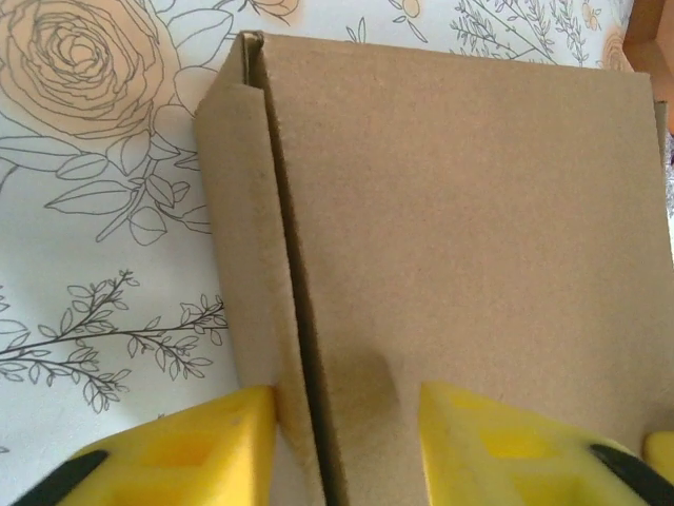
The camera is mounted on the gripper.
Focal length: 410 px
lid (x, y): (463, 210)
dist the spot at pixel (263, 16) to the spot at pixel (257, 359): 97 mm
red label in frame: 0
